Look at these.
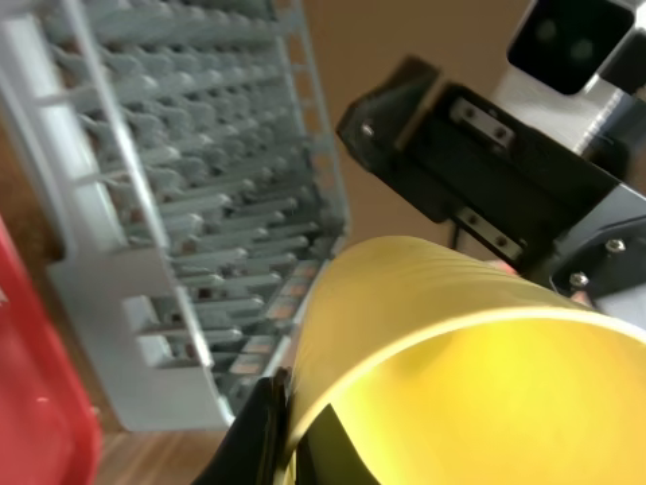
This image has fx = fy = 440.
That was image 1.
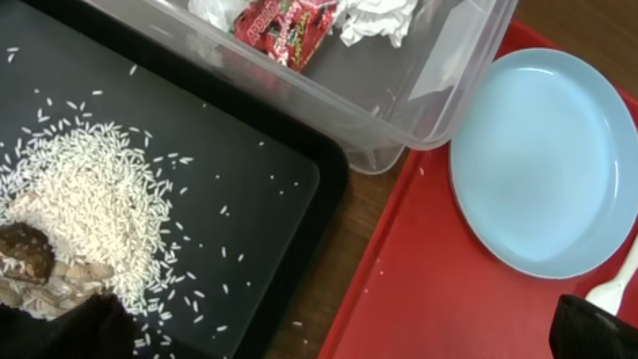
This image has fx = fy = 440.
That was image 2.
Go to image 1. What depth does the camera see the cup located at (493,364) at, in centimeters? 13.6 cm
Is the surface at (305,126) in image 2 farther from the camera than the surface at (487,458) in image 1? yes
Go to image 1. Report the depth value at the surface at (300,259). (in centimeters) 56.2 cm
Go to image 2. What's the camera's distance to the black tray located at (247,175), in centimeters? 30.7 cm
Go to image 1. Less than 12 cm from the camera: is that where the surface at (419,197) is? no
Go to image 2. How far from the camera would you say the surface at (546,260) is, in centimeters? 34.9 cm
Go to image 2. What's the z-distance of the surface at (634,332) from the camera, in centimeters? 7.2 cm
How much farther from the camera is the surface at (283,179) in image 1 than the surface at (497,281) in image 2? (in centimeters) 26.8 cm
